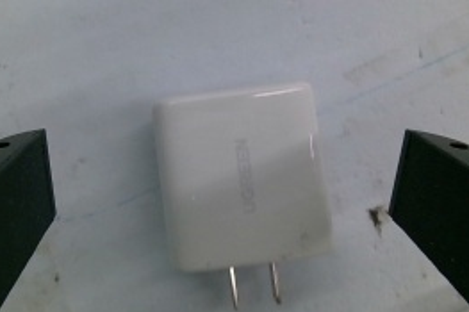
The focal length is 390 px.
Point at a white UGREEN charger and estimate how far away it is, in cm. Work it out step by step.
Location: (246, 209)
Edge pixels: (231, 92), (253, 265)
Size in pixels = sqrt((253 - 231)**2 + (265 - 92)**2) = 174 px
True size ~ 5.8 cm
Depth = focal length * true size / size in pixels = 390 * 5.8 / 174 = 13.0 cm
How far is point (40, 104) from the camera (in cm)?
13.5
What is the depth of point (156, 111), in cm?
13.1
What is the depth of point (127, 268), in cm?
13.1
